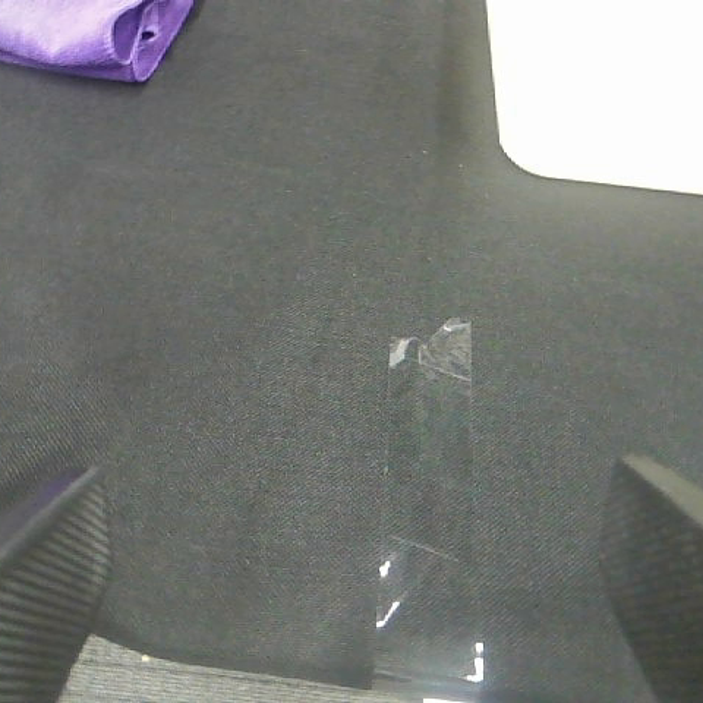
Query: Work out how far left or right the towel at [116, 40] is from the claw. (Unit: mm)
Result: Probably 145 mm left.
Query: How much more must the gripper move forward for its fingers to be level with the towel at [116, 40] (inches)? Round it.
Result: 16 in from the fingertips.
